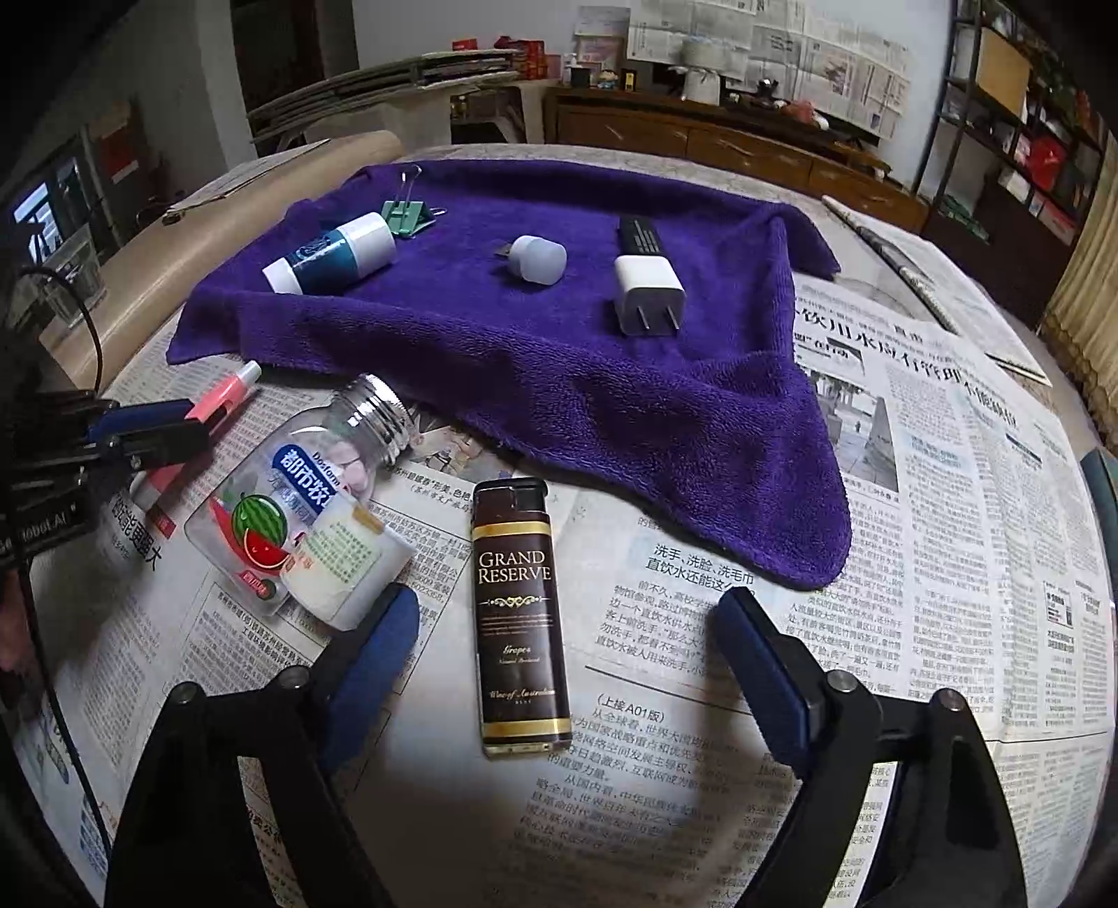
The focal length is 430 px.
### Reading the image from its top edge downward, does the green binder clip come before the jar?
yes

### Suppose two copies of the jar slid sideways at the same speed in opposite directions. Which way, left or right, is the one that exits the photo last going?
right

